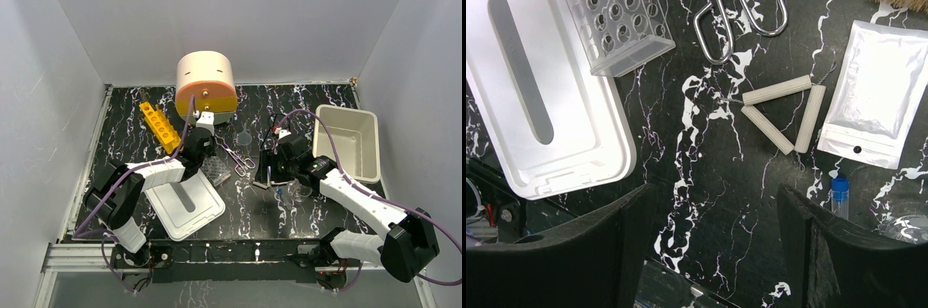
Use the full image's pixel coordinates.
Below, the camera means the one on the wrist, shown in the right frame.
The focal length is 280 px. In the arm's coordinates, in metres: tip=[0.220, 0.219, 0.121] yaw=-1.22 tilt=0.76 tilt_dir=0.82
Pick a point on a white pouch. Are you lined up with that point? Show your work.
White pouch: at (883, 90)
Where the gripper would land, going straight down: (766, 153)
Gap right in the image ≈ 0.086 m
Gap up in the image ≈ 0.054 m
Image right, in the arm's axes = (cos(yaw), sin(yaw)) = (cos(-1.22), sin(-1.22)) = (0.344, -0.939)
Image up, in the arm's axes = (-sin(yaw), cos(yaw)) = (0.939, 0.344)
Move = gap right × image right + gap up × image up = 0.086 × (0.344, -0.939) + 0.054 × (0.939, 0.344) = (0.080, -0.062) m
Target = tip + move = (0.220, 0.219) + (0.080, -0.062) = (0.300, 0.157) m
Length of the move = √(0.080² + (-0.062)²) = 0.101 m
Lined up (within 0.02 m)? 0.101 ≥ 0.02, so no
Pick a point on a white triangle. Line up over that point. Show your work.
White triangle: at (781, 118)
Where the gripper would land, going straight down: (766, 153)
Gap right in the image ≈ 0.011 m
Gap up in the image ≈ 0.031 m
Image right, in the arm's axes = (cos(yaw), sin(yaw)) = (cos(-1.22), sin(-1.22)) = (0.344, -0.939)
Image up, in the arm's axes = (-sin(yaw), cos(yaw)) = (0.939, 0.344)
Move = gap right × image right + gap up × image up = 0.011 × (0.344, -0.939) + 0.031 × (0.939, 0.344) = (0.033, 0.000) m
Target = tip + move = (0.220, 0.219) + (0.033, 0.000) = (0.253, 0.219) m
Length of the move = √(0.033² + 0.000²) = 0.033 m
Lined up to begin with (within 0.02 m)? 0.033 ≥ 0.02, so no
